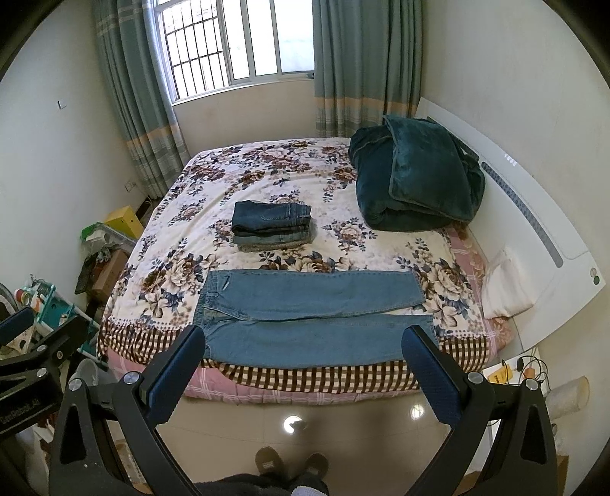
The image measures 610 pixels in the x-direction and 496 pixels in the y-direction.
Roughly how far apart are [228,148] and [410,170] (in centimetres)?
143.1

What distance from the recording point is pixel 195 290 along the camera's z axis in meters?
0.853

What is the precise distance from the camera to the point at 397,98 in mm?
1455

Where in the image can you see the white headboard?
[534,214]

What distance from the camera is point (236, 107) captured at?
1.628 meters

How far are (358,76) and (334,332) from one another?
5.834ft

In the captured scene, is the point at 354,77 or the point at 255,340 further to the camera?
the point at 354,77

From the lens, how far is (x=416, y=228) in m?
0.996

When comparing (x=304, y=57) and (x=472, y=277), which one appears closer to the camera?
(x=472, y=277)

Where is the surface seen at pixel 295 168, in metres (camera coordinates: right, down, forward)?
(-0.042, -0.553, 1.371)

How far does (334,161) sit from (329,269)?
84.3 centimetres

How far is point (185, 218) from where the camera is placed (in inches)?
45.11

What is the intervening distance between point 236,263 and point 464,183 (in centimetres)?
107.4

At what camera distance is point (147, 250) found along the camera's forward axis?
1026 millimetres

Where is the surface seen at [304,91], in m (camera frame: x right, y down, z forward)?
(0.022, -1.360, 1.547)

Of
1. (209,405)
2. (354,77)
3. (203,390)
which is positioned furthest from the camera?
(354,77)

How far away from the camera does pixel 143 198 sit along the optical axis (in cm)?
204.4

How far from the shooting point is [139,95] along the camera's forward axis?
4.200 feet
